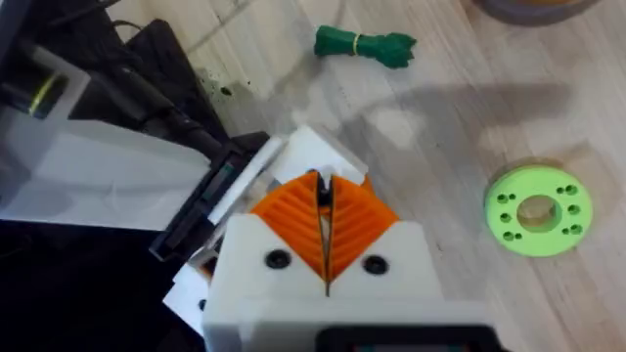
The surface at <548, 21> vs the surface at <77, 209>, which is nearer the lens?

the surface at <77, 209>

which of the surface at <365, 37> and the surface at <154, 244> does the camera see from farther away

the surface at <365, 37>

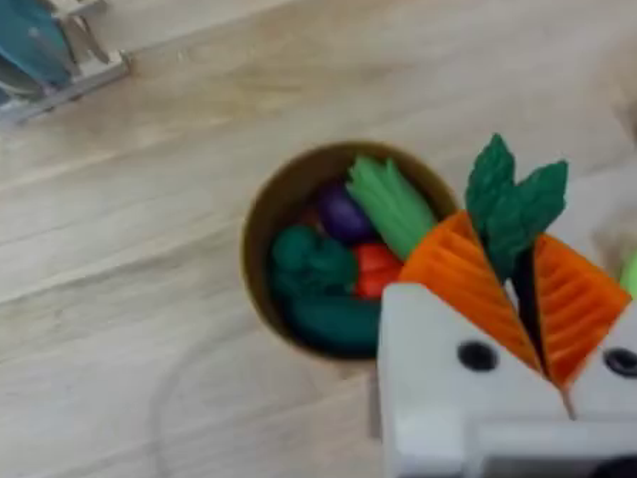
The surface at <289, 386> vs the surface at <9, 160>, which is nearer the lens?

the surface at <289, 386>

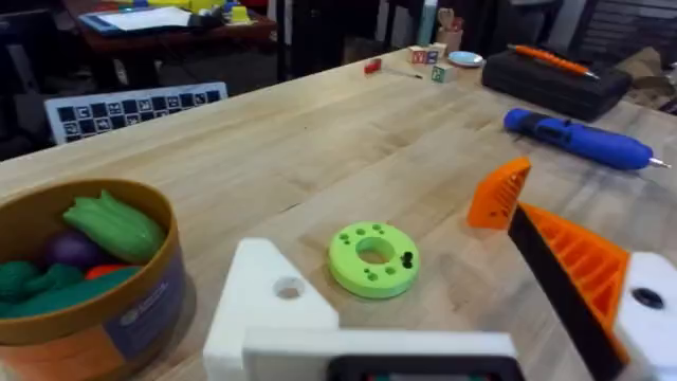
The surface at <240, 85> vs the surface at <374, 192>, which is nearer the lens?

the surface at <374, 192>

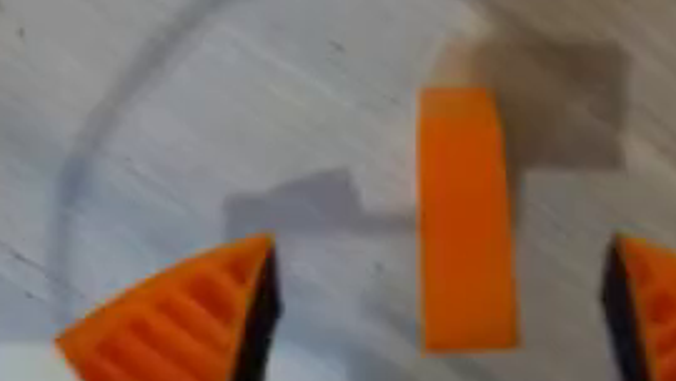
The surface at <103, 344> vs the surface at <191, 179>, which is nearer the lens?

the surface at <103, 344>

